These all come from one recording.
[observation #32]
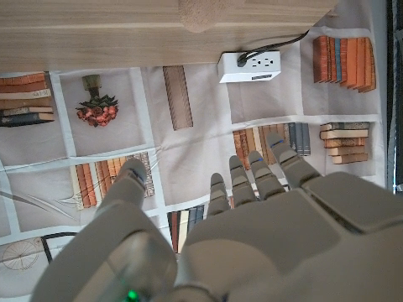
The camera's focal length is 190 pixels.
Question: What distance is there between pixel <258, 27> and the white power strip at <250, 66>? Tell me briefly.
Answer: 0.100 metres

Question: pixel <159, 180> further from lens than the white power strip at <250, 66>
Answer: yes

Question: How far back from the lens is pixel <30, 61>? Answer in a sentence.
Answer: I'd estimate 0.419 metres.

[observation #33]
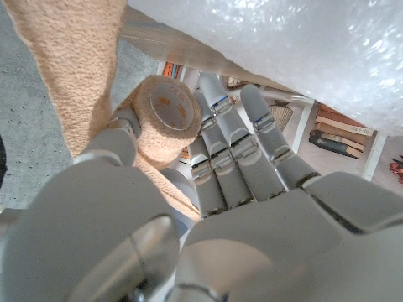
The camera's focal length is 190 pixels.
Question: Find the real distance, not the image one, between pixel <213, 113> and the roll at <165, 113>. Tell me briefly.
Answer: roughly 0.032 metres

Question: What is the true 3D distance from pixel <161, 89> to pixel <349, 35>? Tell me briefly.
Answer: About 0.108 metres, straight-line.

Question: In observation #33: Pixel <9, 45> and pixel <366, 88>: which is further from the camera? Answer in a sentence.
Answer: My answer is pixel <9, 45>.

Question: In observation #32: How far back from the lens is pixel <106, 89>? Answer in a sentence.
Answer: The depth is 0.485 metres.

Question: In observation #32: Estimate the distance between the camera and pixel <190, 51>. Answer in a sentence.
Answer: It's about 0.416 metres away.

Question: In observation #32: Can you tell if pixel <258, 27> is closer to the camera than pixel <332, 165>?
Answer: yes

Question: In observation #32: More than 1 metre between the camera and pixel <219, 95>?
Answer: no

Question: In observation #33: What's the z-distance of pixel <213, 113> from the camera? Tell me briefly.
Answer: Roughly 0.126 metres from the viewpoint.

